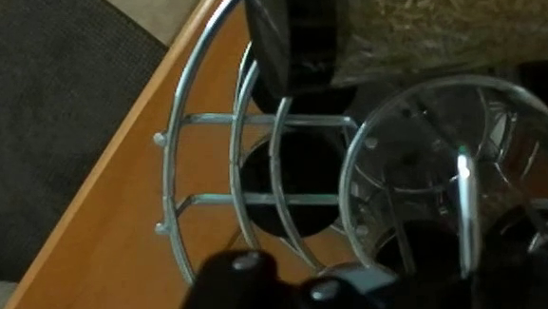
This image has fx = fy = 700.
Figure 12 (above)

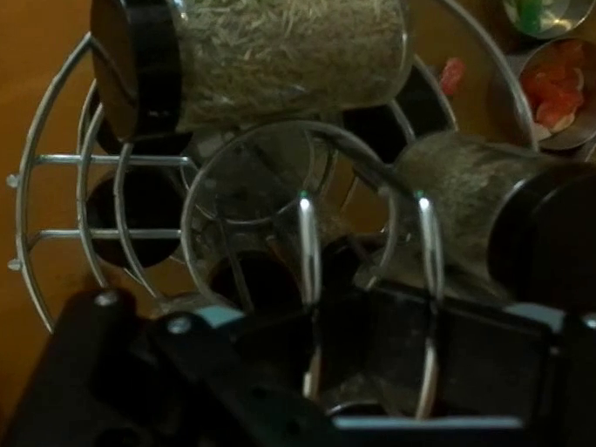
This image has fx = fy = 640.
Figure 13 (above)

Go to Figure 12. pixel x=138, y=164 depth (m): 0.40
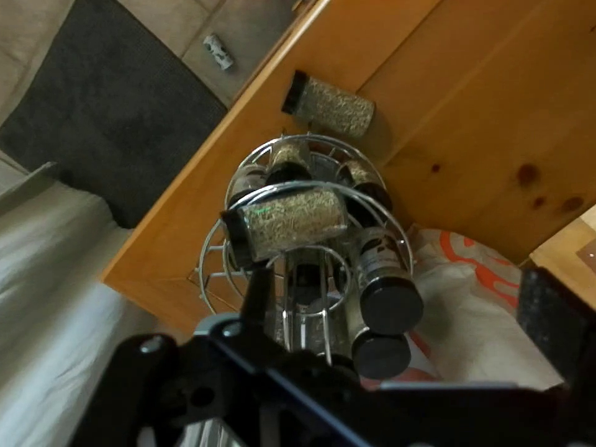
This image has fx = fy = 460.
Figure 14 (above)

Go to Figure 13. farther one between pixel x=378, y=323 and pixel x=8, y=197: pixel x=8, y=197
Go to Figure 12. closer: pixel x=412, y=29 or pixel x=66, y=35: pixel x=412, y=29
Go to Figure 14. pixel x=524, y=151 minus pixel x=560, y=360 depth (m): 0.37
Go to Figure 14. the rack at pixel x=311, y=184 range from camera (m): 0.34
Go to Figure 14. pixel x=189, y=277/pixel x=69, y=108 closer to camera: pixel x=189, y=277
